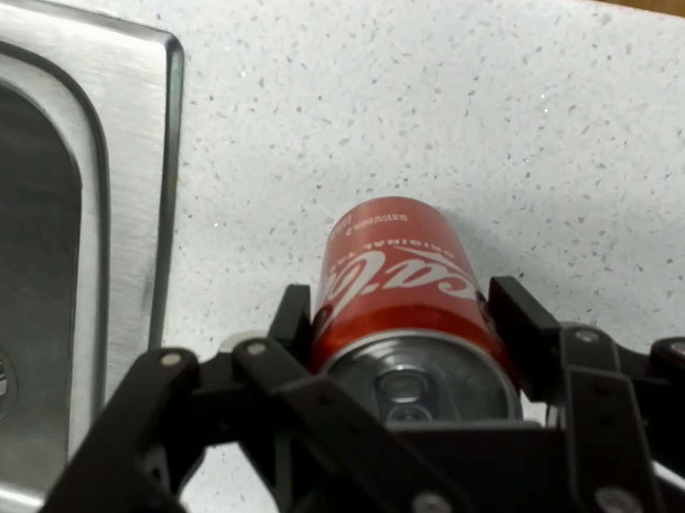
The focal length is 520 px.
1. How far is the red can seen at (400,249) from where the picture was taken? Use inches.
6.4in
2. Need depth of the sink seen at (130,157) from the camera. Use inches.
9.3in
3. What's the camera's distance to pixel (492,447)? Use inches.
3.6in
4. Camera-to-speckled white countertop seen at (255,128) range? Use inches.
9.1in
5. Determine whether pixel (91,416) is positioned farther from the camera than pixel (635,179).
yes
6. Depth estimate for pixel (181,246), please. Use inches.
10.0in
